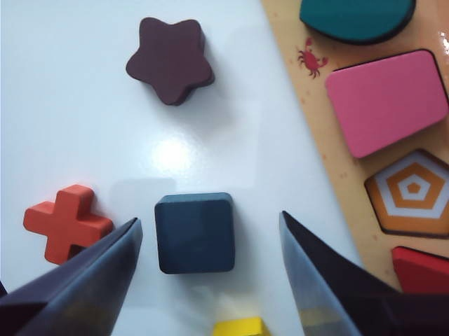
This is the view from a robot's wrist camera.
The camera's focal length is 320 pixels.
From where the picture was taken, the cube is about thirteen centimetres away.
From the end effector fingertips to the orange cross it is six centimetres.
